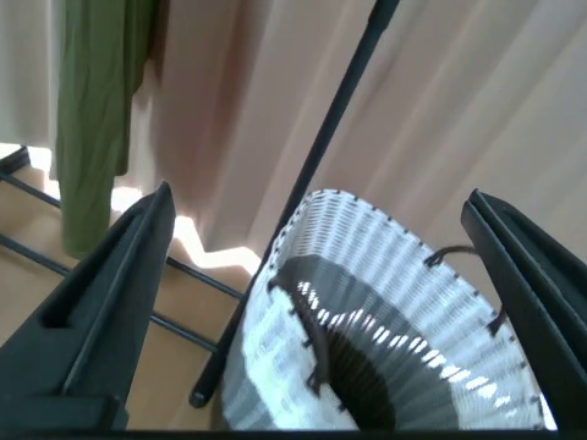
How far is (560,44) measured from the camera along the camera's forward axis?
663mm

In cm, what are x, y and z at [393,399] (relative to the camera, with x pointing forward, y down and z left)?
(72.8, 32.7, -18.2)

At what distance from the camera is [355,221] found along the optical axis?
2.519 ft

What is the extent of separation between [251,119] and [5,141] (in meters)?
0.681

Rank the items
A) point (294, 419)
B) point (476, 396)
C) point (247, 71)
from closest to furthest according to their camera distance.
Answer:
point (294, 419)
point (476, 396)
point (247, 71)

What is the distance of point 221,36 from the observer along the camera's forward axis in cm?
77.4

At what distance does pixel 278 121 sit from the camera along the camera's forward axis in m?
0.877

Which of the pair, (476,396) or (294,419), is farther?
(476,396)

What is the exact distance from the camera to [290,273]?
78.0 centimetres

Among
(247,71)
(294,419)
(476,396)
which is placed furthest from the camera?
(247,71)

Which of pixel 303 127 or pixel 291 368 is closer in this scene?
pixel 291 368

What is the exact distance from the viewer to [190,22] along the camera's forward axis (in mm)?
750

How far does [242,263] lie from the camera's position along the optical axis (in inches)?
43.50

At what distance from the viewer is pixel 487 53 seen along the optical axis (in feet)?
2.264

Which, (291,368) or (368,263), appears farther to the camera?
(368,263)

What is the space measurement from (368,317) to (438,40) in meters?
0.523

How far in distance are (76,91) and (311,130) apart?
47.6cm

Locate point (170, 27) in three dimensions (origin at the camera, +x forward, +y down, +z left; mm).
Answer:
(743, -360, 229)

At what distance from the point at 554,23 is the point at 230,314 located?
2.808 ft

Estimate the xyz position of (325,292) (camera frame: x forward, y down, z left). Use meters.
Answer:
(0.822, 0.149, -0.067)

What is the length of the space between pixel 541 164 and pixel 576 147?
6.7 centimetres

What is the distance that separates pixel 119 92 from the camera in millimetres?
563

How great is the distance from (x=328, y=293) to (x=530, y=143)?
502 millimetres
